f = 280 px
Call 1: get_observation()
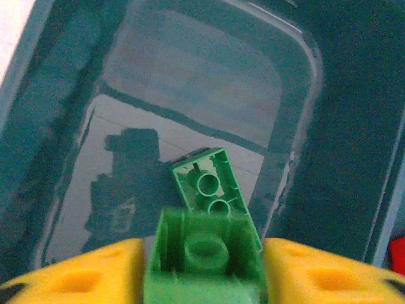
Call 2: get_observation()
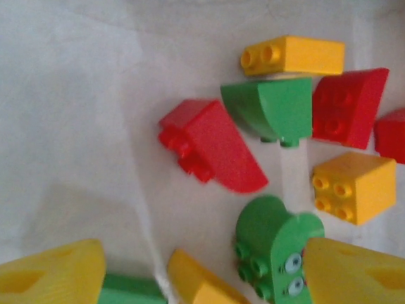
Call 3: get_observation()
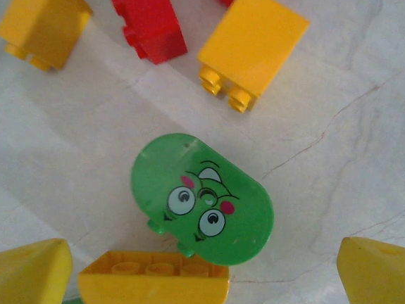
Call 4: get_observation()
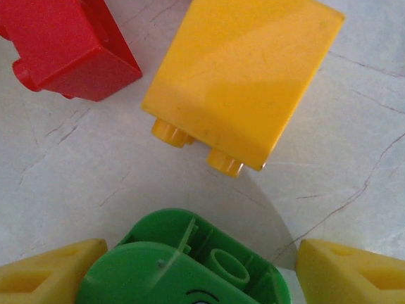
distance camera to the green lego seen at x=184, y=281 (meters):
0.062
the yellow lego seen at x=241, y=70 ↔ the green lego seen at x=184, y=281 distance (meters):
0.049
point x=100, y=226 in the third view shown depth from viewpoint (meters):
0.147
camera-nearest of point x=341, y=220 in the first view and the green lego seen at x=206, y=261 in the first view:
green lego seen at x=206, y=261 in the first view
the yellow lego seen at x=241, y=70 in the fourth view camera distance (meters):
0.060
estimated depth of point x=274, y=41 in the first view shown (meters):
0.183
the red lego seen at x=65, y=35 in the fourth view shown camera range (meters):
0.063
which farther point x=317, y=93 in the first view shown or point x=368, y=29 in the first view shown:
point x=317, y=93 in the first view shown
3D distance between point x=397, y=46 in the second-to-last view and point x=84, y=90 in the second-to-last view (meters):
0.165
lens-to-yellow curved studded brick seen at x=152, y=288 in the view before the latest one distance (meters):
0.112
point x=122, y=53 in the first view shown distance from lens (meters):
0.160
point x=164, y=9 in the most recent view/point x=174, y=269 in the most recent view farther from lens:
point x=164, y=9 in the most recent view
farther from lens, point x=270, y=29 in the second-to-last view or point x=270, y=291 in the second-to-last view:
point x=270, y=291 in the second-to-last view
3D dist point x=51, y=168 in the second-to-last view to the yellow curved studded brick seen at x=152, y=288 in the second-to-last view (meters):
0.087
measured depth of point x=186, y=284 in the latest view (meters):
0.062
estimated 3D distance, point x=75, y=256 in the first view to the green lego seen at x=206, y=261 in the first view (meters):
0.102
